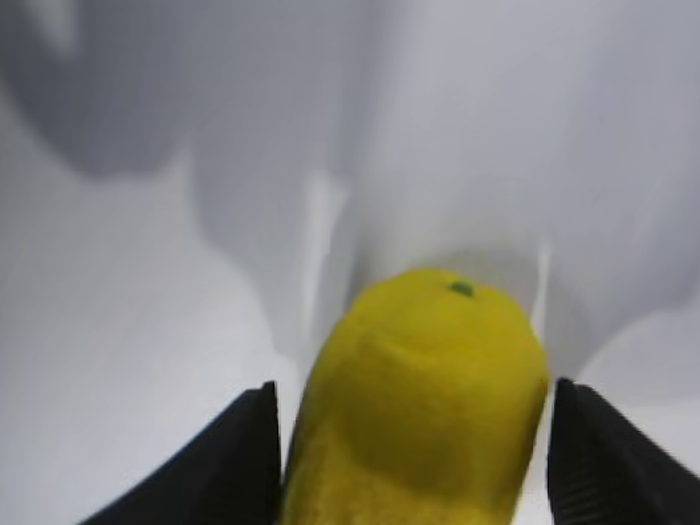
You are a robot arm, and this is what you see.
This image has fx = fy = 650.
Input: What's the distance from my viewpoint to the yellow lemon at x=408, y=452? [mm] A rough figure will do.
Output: roughly 106 millimetres
